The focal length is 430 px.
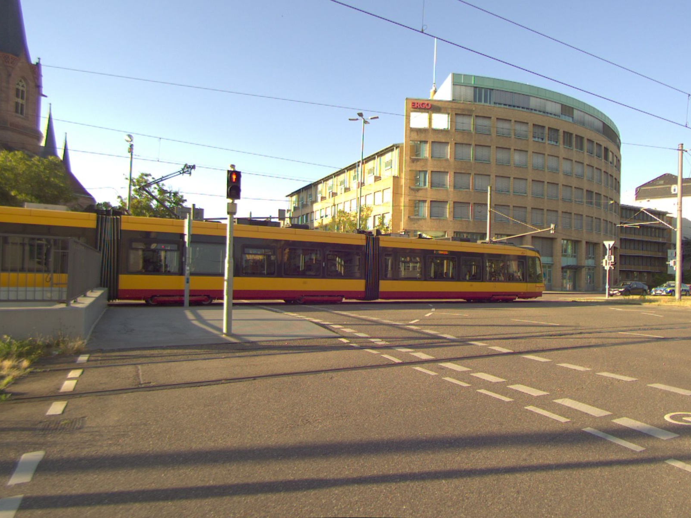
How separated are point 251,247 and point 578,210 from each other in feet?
181

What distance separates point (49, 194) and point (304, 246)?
52819 mm

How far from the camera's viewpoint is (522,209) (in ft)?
178

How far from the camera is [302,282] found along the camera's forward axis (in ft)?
62.4

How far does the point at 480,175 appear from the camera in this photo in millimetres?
52681

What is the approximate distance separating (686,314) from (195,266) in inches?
743

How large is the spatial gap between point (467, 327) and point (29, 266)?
14.3 meters

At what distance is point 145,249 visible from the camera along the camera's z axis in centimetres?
1626

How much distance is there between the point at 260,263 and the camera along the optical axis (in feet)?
63.2

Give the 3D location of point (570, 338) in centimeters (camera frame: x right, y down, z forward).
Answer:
(492, 167, 914)

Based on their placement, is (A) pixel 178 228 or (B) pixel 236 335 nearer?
(B) pixel 236 335

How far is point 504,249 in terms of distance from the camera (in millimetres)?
24829

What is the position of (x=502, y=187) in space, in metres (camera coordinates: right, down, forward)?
(19.93, -8.69, 53.35)

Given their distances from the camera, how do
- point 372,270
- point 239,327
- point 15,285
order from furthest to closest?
point 372,270
point 15,285
point 239,327

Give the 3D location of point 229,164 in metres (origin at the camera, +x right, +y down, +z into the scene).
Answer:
(-2.31, -1.81, 8.59)

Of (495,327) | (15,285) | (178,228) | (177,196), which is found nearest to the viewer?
(495,327)

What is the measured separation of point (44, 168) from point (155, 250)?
1904 inches

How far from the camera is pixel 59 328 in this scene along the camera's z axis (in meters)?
7.21

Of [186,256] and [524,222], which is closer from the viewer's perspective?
[186,256]

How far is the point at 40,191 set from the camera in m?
53.1

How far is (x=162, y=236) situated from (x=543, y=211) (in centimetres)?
5143

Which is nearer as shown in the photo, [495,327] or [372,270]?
[495,327]

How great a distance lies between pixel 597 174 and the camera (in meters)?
62.3
